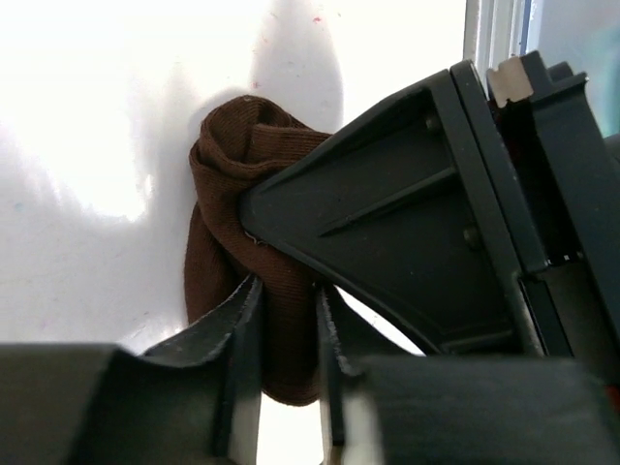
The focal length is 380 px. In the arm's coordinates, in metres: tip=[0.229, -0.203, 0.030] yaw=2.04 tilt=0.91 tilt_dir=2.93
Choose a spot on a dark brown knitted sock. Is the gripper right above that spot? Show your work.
Dark brown knitted sock: at (250, 139)
Where the gripper would land: (260, 264)
Gap right in the image: about -0.012 m
Gap up in the image: about 0.053 m
Image right, in the arm's axes = (cos(yaw), sin(yaw)) = (cos(2.04), sin(2.04)) = (-0.452, 0.892)
Image up, in the arm's axes = (-sin(yaw), cos(yaw)) = (-0.892, -0.452)
Move = gap right * image right + gap up * image up = -0.012 * (-0.452, 0.892) + 0.053 * (-0.892, -0.452) = (-0.042, -0.035) m
New position = tip + move = (0.229, -0.203) + (-0.042, -0.035) = (0.187, -0.238) m
Length of the move = sqrt((-0.042)^2 + (-0.035)^2) = 0.055 m
Lined up (within 0.02 m)? 0.055 >= 0.02, so no
